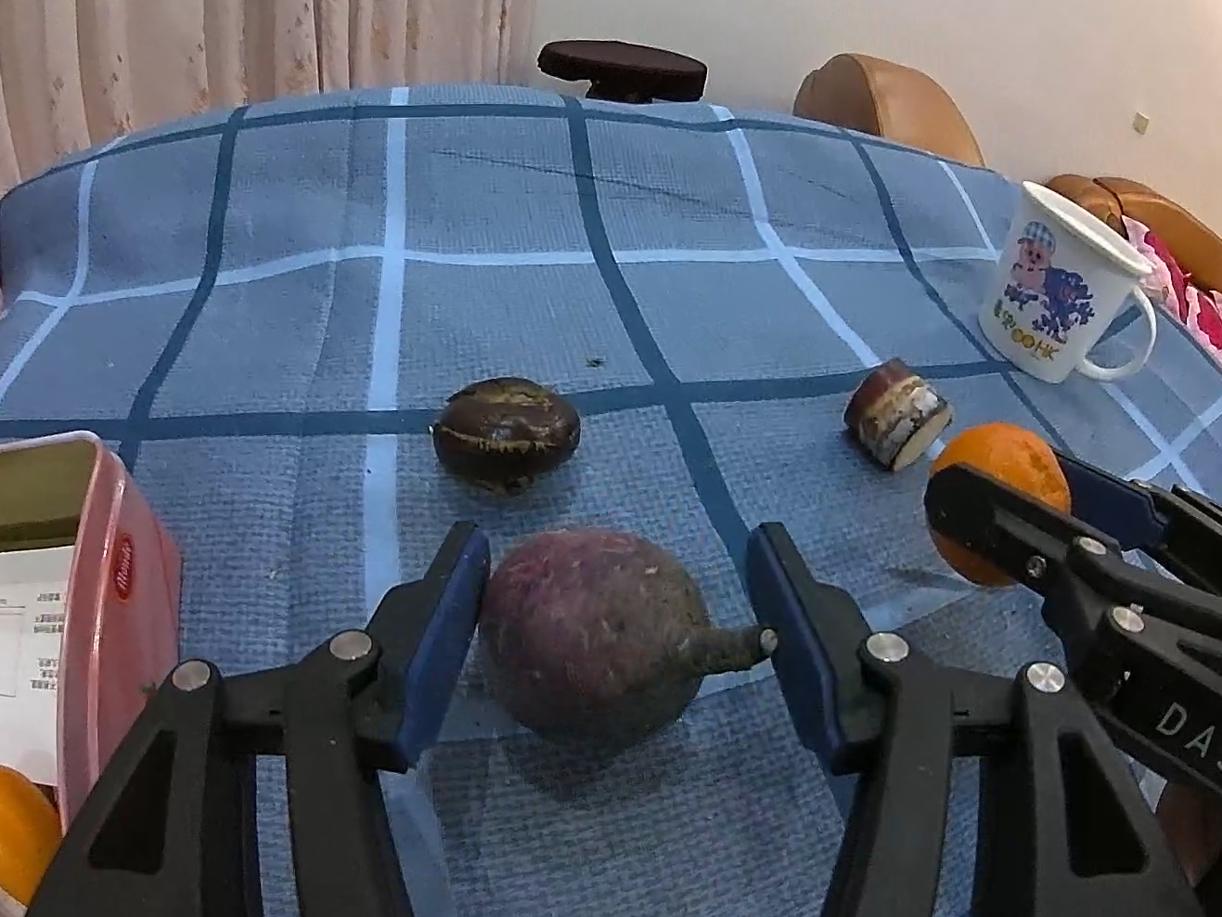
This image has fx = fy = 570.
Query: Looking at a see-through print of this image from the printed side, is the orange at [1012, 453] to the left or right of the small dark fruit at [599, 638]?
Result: Right.
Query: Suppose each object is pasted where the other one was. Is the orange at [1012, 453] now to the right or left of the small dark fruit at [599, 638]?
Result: Left.
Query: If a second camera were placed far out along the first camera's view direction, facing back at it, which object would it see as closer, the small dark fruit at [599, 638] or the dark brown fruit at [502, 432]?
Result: The dark brown fruit.
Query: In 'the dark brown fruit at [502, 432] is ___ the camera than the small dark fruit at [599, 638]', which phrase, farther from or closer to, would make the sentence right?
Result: Farther from.
